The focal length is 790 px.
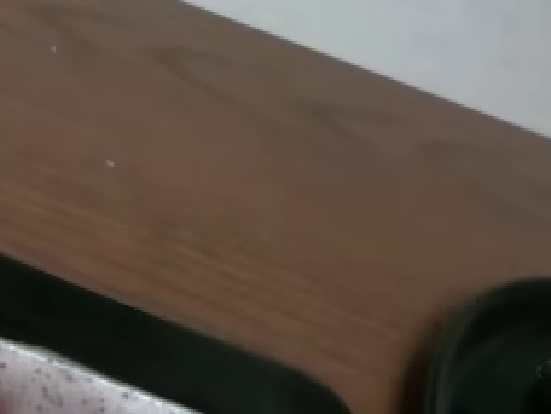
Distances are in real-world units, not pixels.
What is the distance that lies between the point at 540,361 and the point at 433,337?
5.9cm

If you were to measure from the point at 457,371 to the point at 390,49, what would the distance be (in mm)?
317

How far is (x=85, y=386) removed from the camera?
281 mm

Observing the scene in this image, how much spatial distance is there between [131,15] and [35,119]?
0.162 metres

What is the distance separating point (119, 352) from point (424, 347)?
0.176 metres

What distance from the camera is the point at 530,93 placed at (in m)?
0.673

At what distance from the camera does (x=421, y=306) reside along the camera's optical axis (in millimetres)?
427

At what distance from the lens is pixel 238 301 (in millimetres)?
364

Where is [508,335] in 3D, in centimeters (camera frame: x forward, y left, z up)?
(42.4, -11.5, -6.3)

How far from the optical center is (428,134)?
23.45 inches

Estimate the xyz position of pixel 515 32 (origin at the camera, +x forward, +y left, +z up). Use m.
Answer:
(0.635, -0.186, 0.138)

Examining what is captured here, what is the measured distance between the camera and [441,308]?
434 millimetres

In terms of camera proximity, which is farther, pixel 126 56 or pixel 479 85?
pixel 479 85

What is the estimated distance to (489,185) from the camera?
573 millimetres

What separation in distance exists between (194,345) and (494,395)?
0.175 m

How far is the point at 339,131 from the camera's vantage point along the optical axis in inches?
20.98

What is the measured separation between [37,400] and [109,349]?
0.098ft

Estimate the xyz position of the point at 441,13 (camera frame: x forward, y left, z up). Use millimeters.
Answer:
(616, -126, 151)

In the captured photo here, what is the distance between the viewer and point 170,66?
1.639 ft
